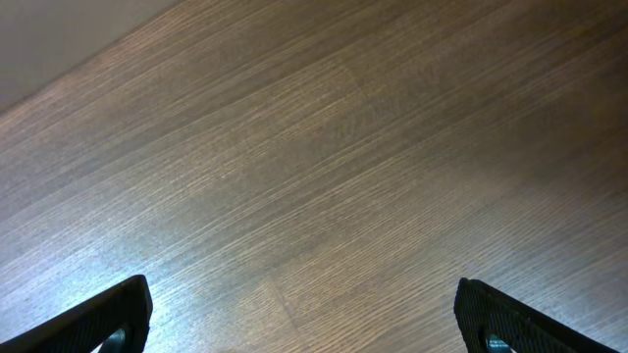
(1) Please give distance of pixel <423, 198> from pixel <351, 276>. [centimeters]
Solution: 10.0 cm
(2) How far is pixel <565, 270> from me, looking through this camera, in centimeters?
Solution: 29.0 cm
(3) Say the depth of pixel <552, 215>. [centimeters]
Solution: 29.5 cm
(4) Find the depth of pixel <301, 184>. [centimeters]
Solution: 30.8 cm
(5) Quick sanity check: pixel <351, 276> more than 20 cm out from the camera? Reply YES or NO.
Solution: YES
